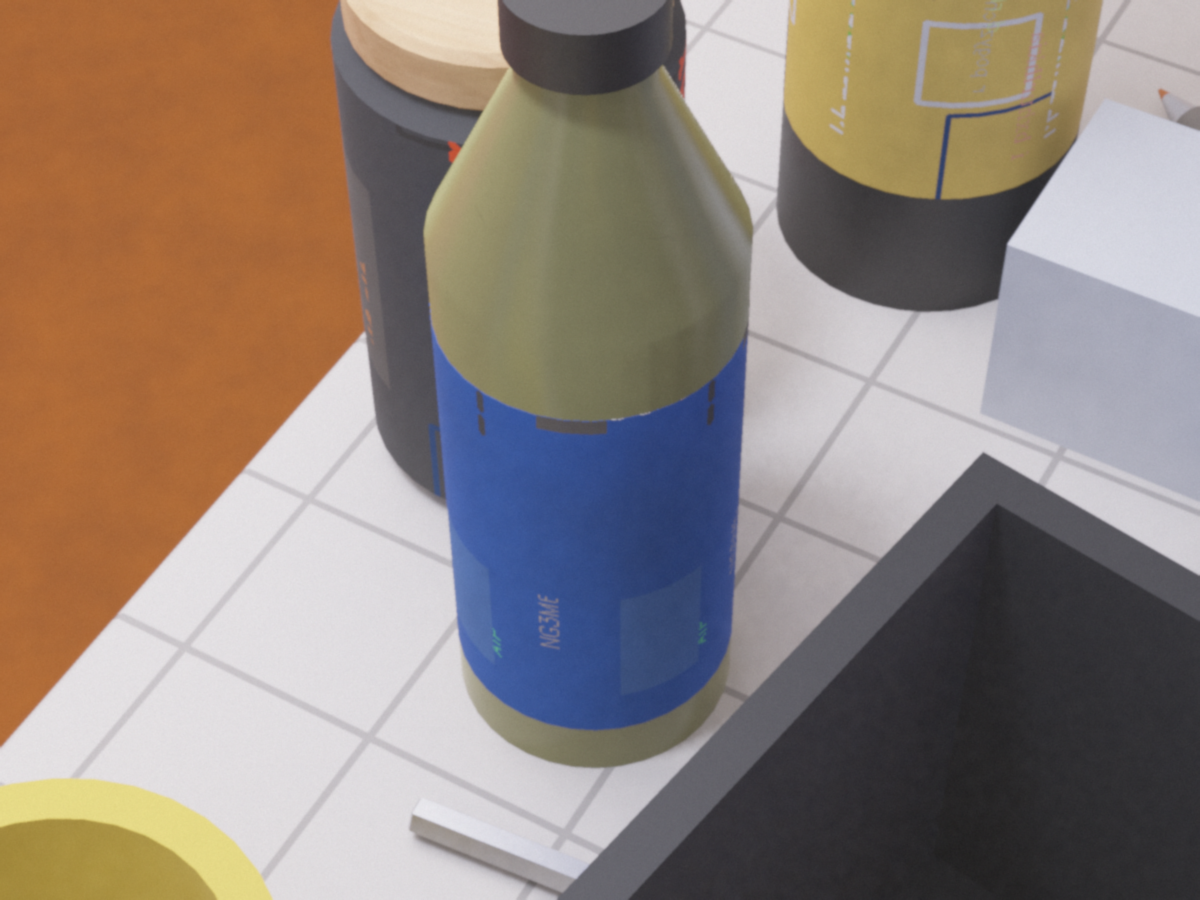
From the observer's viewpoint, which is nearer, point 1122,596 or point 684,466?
point 1122,596

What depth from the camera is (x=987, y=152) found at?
58.6 cm

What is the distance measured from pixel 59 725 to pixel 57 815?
0.074m

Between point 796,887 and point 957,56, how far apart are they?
212 millimetres

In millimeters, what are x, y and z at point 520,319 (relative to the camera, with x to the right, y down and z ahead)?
(-14, -23, 435)

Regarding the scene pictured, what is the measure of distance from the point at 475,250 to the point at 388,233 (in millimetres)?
89

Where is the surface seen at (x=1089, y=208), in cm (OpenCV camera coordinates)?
(11.4, -5.6, 56.7)

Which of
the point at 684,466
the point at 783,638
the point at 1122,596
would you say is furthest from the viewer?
the point at 783,638

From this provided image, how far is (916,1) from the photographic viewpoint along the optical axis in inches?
21.77

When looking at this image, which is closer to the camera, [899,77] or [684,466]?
[684,466]

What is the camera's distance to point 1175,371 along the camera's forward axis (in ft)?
1.836

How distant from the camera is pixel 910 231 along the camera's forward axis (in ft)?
1.988

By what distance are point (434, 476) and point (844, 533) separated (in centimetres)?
9.8

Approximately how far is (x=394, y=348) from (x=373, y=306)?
11 millimetres

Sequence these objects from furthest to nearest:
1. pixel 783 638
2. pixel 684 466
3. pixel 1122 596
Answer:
pixel 783 638, pixel 684 466, pixel 1122 596

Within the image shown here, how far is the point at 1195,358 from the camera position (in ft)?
1.816

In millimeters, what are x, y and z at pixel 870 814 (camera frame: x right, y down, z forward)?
(51, 69, 462)

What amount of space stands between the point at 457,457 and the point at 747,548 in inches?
4.65

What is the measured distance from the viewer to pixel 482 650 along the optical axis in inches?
20.56

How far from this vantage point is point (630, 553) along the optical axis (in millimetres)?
480

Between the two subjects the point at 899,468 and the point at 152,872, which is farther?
the point at 899,468

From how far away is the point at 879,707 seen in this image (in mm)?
433

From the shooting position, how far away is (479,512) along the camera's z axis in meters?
0.484
